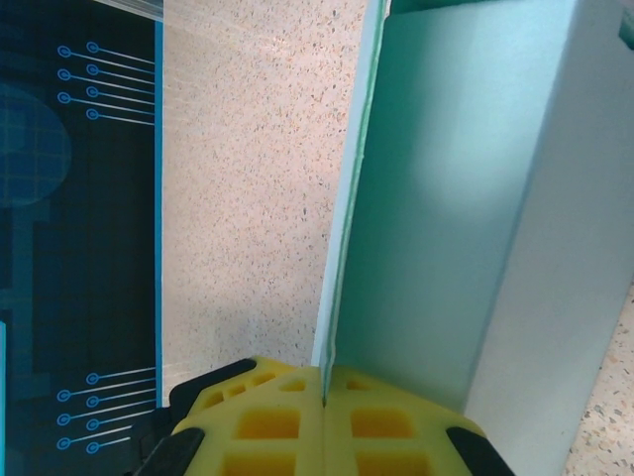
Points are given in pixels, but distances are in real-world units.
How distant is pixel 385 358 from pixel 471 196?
41mm

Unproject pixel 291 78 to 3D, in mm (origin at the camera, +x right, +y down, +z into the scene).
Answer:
(-22, -133, 315)

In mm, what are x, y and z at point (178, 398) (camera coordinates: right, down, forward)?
(-59, 66, 163)

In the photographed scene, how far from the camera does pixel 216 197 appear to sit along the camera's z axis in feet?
1.43

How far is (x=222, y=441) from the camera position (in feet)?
0.20

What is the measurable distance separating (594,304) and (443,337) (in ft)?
0.22

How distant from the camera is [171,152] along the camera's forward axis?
576 mm

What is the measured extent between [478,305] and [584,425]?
115 millimetres

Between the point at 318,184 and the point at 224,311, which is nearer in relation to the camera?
the point at 318,184

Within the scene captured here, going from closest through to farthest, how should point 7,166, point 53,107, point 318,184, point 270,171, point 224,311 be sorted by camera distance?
point 318,184, point 270,171, point 224,311, point 7,166, point 53,107

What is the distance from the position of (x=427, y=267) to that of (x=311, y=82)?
9.73 inches

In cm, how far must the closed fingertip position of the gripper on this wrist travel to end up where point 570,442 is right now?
11.6

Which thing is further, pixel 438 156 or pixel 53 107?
pixel 53 107

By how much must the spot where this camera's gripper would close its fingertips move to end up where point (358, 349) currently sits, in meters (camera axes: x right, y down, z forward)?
(0.008, -0.008, 0.002)

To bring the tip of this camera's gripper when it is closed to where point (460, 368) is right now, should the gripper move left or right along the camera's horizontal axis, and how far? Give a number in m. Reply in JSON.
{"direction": "right", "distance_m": 0.028}

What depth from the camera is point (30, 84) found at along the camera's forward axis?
0.58 m

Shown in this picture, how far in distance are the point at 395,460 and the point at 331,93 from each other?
10.06 inches

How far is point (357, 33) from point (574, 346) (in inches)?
8.78

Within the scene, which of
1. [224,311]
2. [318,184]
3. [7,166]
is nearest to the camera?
[318,184]

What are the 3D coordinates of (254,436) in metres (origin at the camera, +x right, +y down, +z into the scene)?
(-0.012, 0.036, 0.072)

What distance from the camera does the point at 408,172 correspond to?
3.34 inches

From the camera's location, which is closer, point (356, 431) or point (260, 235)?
point (356, 431)

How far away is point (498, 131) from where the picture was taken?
0.238 ft

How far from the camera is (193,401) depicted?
0.528 feet

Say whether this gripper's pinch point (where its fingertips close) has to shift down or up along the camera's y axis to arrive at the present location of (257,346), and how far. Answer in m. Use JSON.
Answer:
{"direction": "down", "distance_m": 0.062}

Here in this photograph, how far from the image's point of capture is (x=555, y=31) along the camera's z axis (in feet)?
0.22

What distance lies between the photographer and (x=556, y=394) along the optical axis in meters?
0.12
